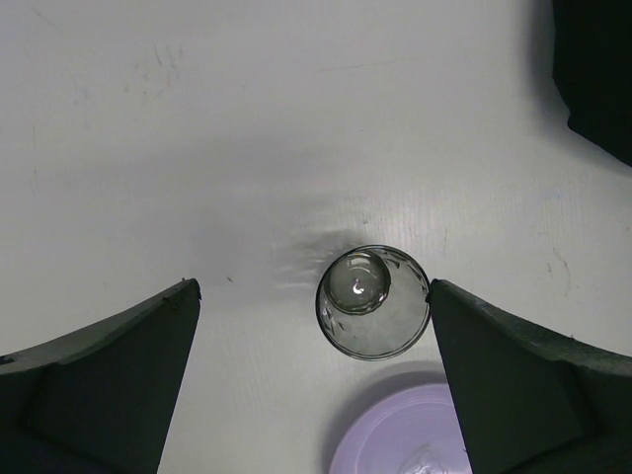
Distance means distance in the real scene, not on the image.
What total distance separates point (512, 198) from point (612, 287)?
13.4 cm

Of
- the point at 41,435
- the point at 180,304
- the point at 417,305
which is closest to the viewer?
the point at 41,435

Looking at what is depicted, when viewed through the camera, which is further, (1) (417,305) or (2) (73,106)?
(2) (73,106)

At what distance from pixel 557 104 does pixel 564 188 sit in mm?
77

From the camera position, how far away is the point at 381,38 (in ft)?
1.120

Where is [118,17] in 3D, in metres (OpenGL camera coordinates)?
(-0.172, 0.195, -0.330)

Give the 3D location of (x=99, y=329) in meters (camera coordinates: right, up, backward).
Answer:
(-0.054, -0.021, -0.094)

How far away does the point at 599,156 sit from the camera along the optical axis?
359 mm

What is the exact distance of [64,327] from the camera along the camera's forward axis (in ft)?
1.146

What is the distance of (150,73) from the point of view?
0.335 metres

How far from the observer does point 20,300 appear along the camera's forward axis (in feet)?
1.134

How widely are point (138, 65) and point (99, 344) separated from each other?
324 millimetres

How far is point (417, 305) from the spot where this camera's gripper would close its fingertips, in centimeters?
16.0

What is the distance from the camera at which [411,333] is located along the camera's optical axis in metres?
0.280

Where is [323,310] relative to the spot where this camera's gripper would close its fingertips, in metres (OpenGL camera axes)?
(0.006, -0.033, -0.142)

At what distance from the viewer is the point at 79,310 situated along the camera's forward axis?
0.349 meters

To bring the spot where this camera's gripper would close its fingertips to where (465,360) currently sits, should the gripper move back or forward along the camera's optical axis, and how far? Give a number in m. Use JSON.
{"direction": "back", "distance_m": 0.036}

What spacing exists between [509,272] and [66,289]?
1.340 ft

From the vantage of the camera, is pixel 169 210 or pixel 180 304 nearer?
pixel 180 304

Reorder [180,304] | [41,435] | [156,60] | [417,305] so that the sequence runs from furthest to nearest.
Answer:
[156,60], [417,305], [180,304], [41,435]

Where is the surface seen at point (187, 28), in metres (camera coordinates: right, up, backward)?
(-0.114, 0.187, -0.333)

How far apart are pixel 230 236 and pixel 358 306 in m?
0.133

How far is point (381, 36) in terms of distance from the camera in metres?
0.341

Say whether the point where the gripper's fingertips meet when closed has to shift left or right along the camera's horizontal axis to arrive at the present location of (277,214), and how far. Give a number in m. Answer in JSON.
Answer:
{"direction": "left", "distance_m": 0.035}

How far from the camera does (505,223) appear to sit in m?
0.360

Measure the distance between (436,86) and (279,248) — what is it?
20.3cm

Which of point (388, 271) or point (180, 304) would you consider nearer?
point (180, 304)
